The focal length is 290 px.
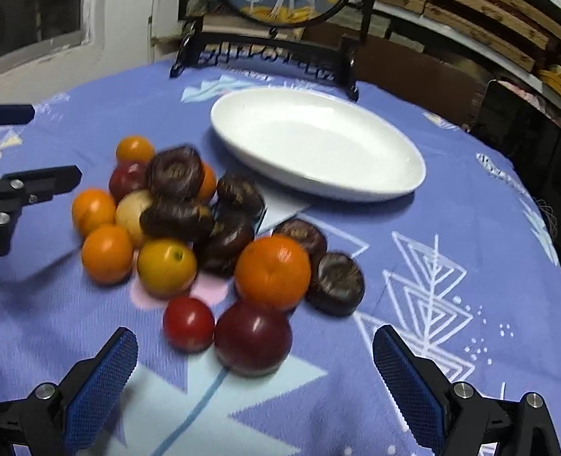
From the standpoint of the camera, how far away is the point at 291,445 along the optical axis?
115 millimetres

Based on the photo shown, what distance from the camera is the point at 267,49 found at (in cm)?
54.9

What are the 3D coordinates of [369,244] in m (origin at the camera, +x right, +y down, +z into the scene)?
(0.075, 0.013, 0.239)

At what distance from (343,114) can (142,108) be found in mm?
295

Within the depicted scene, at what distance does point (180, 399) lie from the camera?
0.122m

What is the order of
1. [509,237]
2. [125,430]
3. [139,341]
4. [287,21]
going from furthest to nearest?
[287,21], [509,237], [139,341], [125,430]

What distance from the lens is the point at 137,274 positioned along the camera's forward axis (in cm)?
15.7

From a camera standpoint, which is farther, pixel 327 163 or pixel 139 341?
pixel 327 163

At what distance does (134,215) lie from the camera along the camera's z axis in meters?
0.176

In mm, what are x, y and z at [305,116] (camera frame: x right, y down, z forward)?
(37, -159, 400)

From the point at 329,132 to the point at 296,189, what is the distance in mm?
154

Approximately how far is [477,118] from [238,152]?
3.830 feet

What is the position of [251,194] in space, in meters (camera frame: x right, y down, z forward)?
(-0.022, -0.026, 0.227)

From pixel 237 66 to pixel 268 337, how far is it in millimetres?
613

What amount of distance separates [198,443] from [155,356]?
0.053 metres

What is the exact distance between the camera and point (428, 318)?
0.631ft

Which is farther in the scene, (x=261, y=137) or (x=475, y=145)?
(x=475, y=145)

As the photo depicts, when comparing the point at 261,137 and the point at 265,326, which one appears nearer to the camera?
the point at 265,326

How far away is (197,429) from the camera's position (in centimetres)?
11.3

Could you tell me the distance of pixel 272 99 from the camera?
1.283ft

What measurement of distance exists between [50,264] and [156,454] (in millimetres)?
148

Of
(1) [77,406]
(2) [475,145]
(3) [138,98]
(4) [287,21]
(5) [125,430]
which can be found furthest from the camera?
(2) [475,145]

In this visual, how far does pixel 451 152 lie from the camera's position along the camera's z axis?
0.454m
